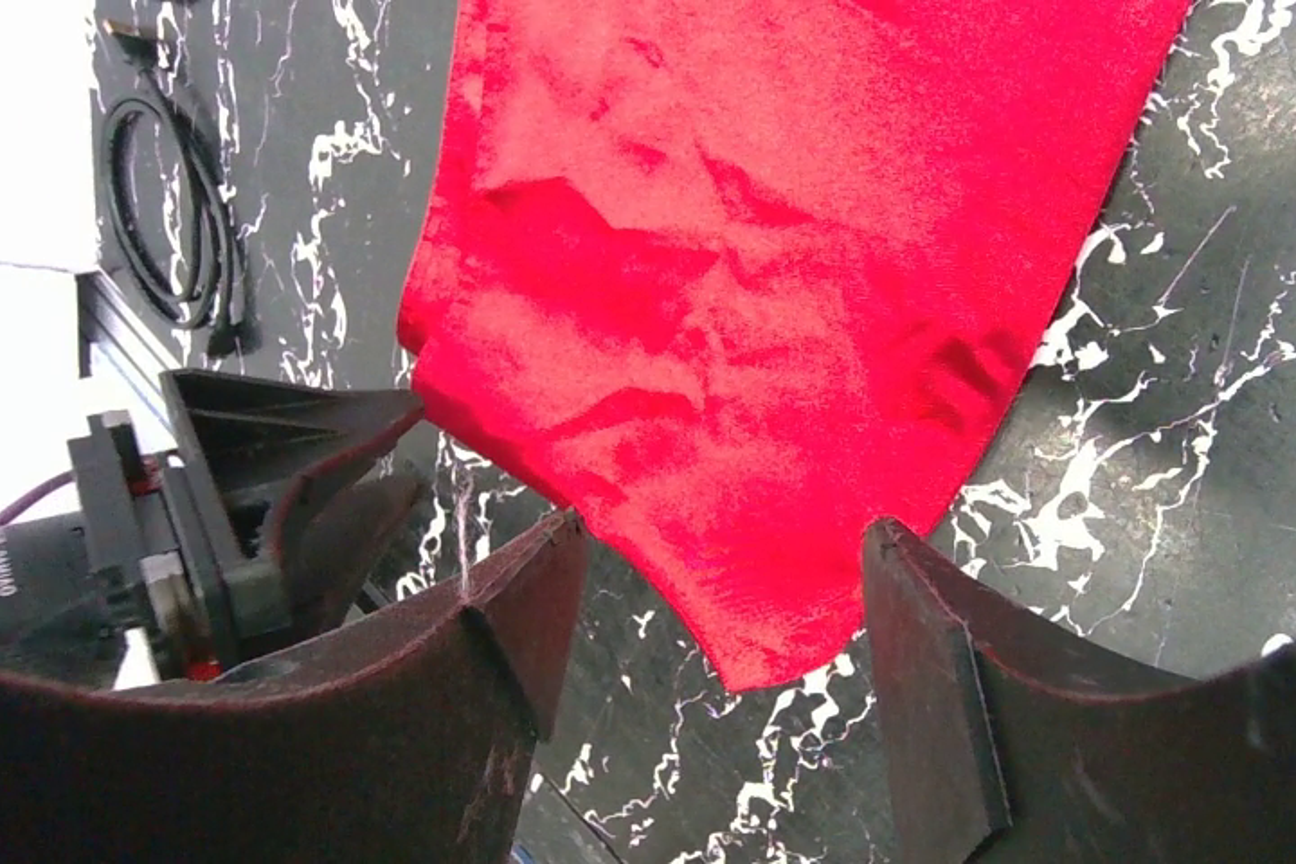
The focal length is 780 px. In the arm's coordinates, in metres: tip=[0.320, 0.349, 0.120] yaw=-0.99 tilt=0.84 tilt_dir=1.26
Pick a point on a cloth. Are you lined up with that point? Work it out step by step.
Cloth: pixel (769, 189)
Spot straight below the gripper: (919, 431)
Offset right in the picture ≈ -0.052 m
Offset up in the picture ≈ 0.069 m
Picture right, in the arm's axes = (cos(yaw), sin(yaw)) = (cos(-0.99), sin(-0.99)) = (0.549, -0.836)
Picture up, in the arm's axes = (-sin(yaw), cos(yaw)) = (0.836, 0.549)
Move = offset right × picture right + offset up × picture up = -0.052 × (0.549, -0.836) + 0.069 × (0.836, 0.549) = (0.029, 0.081) m
Target = tip + move = (0.320, 0.349) + (0.029, 0.081) = (0.349, 0.430) m
Distance to move = √(0.029² + 0.081²) = 0.086 m
Lined up (within 0.02 m)? 0.086 ≥ 0.02, so no
